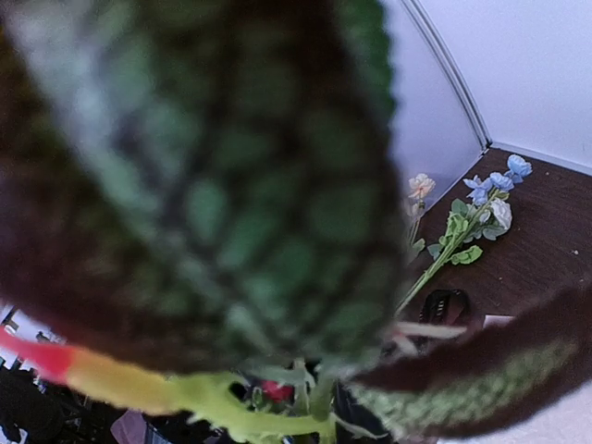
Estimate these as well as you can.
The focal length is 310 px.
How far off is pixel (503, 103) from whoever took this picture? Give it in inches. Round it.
23 in
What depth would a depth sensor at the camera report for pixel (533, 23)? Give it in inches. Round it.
14 in
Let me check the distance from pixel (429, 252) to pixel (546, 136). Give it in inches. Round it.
15 in
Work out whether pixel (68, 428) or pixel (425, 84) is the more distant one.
pixel (68, 428)
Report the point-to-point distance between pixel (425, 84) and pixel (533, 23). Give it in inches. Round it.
13 in
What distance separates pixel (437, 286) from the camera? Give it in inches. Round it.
21 in
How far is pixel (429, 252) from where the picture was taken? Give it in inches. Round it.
24 in
